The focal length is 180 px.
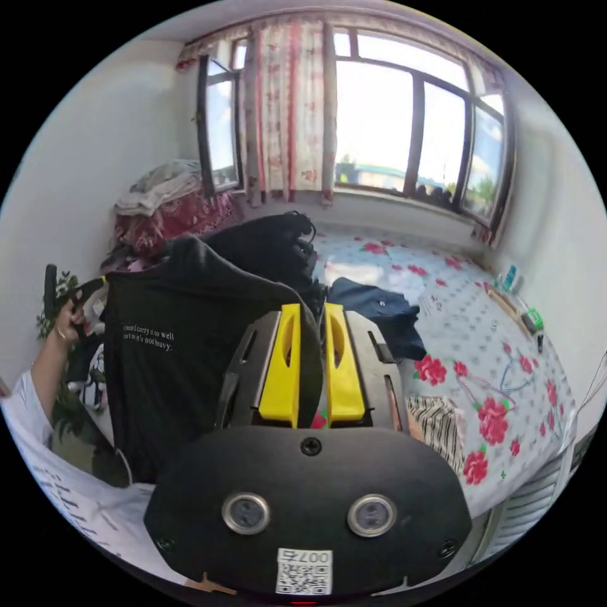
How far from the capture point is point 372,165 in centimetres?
128.3

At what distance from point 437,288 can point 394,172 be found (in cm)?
123.7

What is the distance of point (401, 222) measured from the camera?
135.5 cm

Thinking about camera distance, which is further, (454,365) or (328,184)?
(328,184)

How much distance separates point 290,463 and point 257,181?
185.1 centimetres

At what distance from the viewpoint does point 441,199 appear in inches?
49.87

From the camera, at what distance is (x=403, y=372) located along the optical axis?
535 millimetres

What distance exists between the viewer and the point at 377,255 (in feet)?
3.830

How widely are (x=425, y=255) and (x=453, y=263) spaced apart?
0.271 metres

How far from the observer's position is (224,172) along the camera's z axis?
4.325 ft

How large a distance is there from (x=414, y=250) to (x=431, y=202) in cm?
68.8

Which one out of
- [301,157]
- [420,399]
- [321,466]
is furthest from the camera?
[301,157]

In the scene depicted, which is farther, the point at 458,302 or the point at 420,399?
the point at 458,302

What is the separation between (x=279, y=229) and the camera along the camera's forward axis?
46.5 centimetres

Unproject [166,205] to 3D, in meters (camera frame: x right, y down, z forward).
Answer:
(-0.919, -0.692, 0.852)

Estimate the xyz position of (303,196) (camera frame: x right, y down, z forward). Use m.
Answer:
(-0.006, -0.988, 1.382)

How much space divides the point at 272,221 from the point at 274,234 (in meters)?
0.036

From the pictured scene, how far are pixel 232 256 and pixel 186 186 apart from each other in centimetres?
109.6

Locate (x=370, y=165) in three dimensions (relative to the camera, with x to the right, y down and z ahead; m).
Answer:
(0.634, -1.349, 1.287)

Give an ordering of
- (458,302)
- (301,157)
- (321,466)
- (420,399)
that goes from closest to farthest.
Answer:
(321,466) < (420,399) < (458,302) < (301,157)

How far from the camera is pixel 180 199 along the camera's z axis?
945 millimetres

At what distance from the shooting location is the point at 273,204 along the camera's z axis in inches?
58.51
